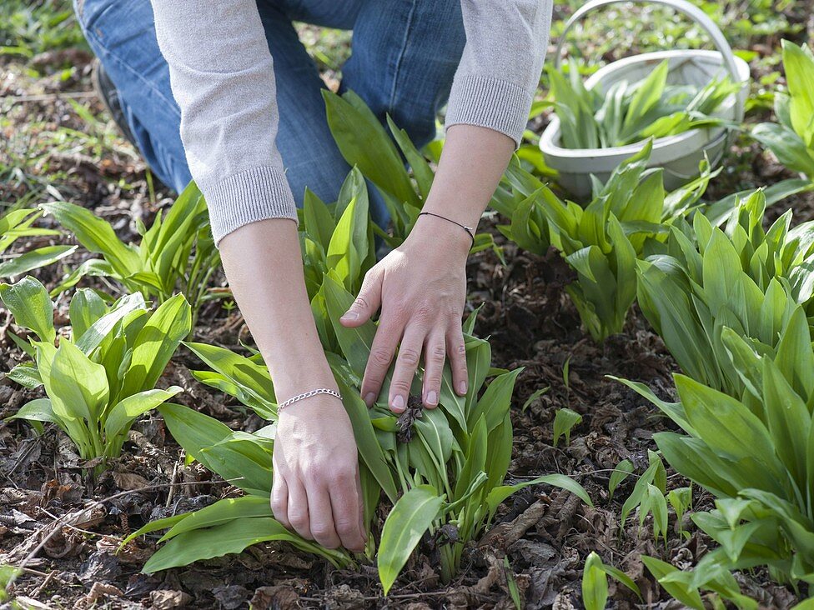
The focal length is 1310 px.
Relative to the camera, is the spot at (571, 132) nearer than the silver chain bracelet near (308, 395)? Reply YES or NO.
NO
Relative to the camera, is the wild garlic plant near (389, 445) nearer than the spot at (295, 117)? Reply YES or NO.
YES
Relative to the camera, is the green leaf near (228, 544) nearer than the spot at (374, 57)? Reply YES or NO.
YES
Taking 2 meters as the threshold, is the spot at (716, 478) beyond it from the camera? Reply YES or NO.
NO
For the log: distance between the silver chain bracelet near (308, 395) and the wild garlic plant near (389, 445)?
Close to 0.093 meters.
